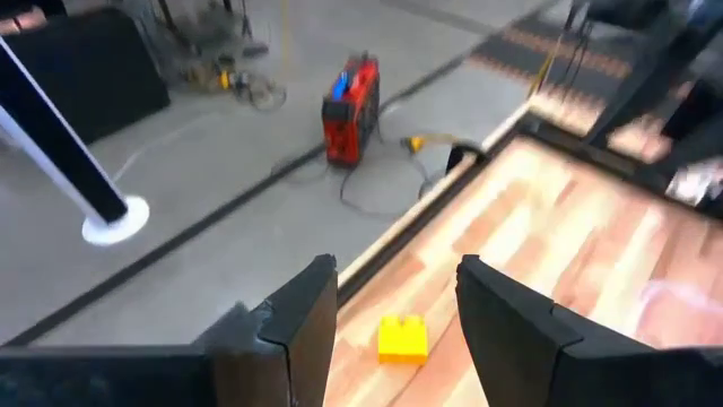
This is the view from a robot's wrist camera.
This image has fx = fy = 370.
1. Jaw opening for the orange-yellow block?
2.4 inches
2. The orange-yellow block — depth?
18.7 inches
